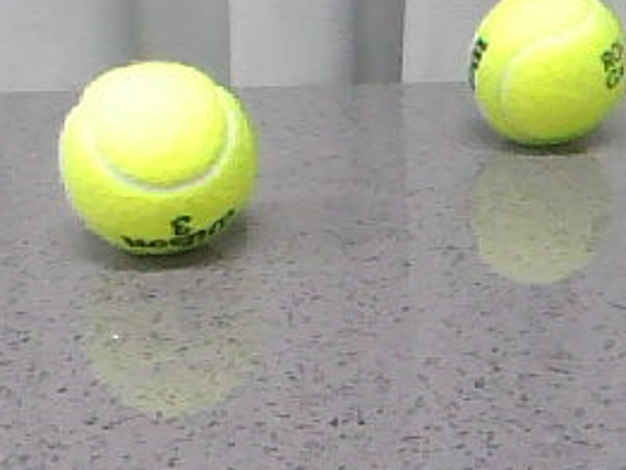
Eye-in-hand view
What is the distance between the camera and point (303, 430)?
roughly 31.0 centimeters
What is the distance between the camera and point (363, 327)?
roughly 37.0 centimeters
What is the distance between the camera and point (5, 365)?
roughly 35.4 centimeters
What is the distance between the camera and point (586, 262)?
roughly 41.3 centimeters
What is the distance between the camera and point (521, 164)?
roughly 52.1 centimeters
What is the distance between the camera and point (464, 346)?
roughly 35.4 centimeters
